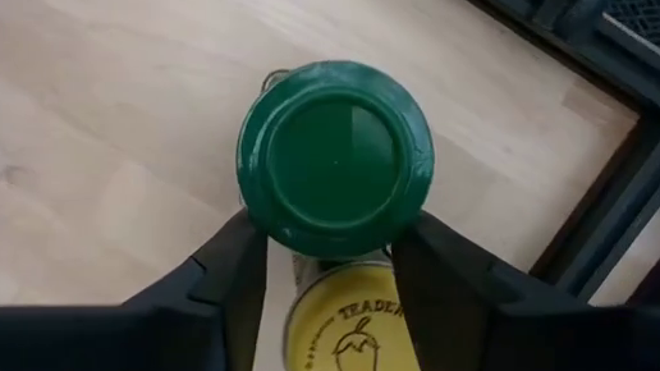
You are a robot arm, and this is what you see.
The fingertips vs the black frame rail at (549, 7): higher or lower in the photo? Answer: lower
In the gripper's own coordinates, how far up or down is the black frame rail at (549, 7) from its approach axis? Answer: up 5.1cm
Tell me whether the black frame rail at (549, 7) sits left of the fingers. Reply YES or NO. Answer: NO
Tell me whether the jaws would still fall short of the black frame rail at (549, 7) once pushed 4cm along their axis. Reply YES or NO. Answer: YES
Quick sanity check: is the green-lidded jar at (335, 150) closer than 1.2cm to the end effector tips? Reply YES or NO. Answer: NO
